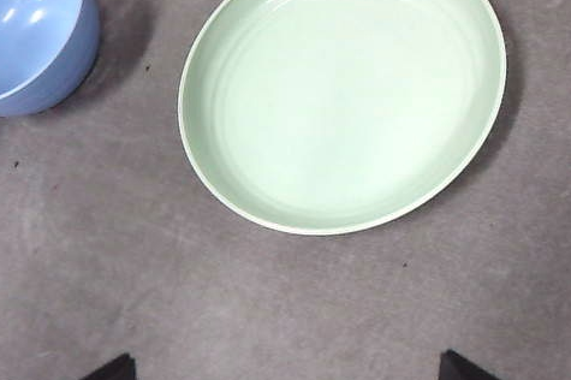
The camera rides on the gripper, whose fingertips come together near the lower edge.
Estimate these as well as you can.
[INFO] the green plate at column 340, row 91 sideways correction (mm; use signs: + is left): -35
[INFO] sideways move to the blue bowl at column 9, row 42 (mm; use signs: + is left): 224
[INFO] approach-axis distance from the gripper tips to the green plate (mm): 264
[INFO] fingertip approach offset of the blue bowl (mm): 362
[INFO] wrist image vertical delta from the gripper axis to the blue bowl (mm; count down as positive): -62
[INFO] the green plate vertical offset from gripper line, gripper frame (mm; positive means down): -34
